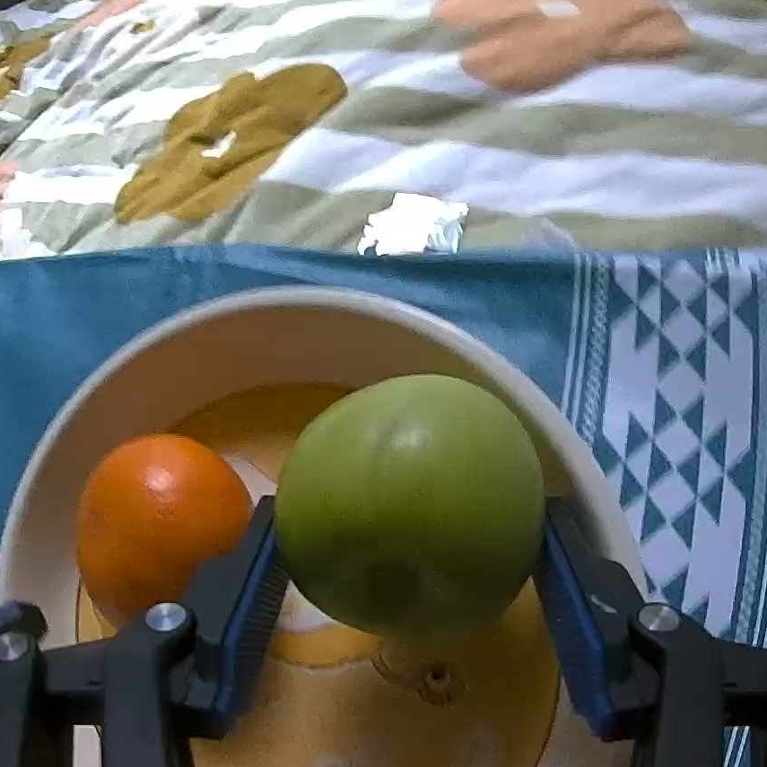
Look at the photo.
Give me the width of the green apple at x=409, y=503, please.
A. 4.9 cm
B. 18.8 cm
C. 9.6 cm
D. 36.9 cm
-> A.
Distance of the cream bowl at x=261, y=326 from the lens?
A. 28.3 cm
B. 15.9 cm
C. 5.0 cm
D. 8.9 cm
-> B.
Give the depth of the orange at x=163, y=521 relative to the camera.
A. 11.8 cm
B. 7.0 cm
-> A.
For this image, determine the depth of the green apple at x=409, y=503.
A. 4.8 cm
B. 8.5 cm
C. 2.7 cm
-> B.
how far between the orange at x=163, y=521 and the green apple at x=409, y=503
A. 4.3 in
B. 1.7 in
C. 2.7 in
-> C.
